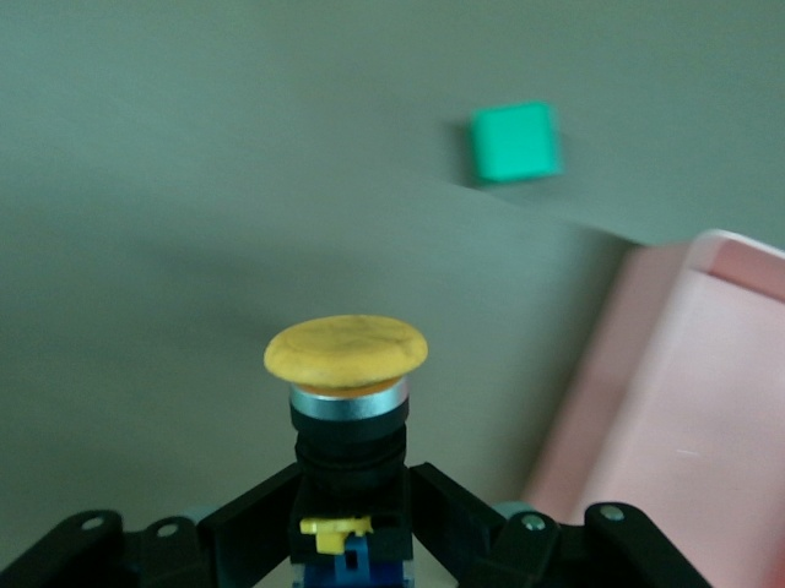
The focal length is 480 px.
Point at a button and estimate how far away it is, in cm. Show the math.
Location: (348, 368)
Edges: (264, 354), (427, 354)
Apparent size = 427 - 264 = 163 px
True size ≈ 3.9 cm
Depth = focal length × true size / apparent size = 480 × 3.9 / 163 = 11.5 cm
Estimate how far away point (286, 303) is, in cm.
39.0
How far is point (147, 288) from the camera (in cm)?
38.8
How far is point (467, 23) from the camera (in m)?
0.363
